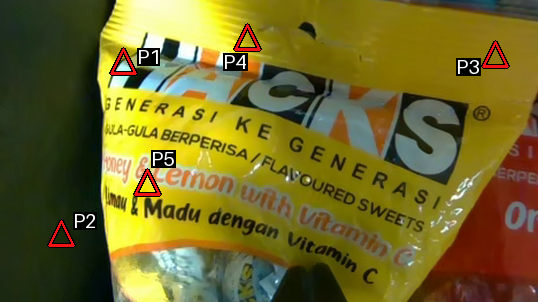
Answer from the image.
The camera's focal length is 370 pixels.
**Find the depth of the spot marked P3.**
roughly 7.6 cm

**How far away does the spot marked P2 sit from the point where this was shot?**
roughly 10.8 cm

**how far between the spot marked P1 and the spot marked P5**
roughly 3.5 cm

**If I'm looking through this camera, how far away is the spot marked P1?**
roughly 9.9 cm

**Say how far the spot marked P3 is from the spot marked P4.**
roughly 5.7 cm

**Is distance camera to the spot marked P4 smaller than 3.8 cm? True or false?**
false

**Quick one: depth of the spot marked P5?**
roughly 8.4 cm

